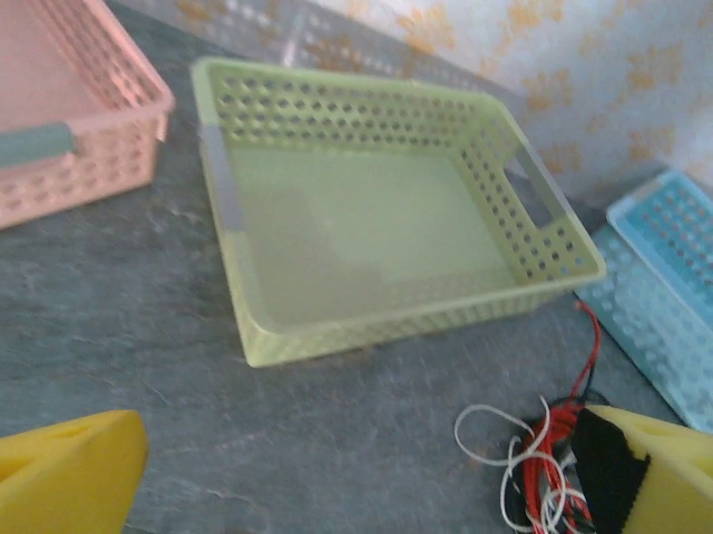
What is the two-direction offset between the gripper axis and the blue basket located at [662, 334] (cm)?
To center the blue basket located at [662, 334] on the tool axis, the gripper moves 27.8 centimeters to the right and 15.5 centimeters down.

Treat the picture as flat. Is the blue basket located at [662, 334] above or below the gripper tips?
The blue basket located at [662, 334] appears above the gripper tips in the picture.

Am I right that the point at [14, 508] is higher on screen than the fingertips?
No.

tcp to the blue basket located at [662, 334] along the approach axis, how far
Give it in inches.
Only counting the approach direction, the blue basket located at [662, 334] is forward of the fingertip plane by 10.4 inches.

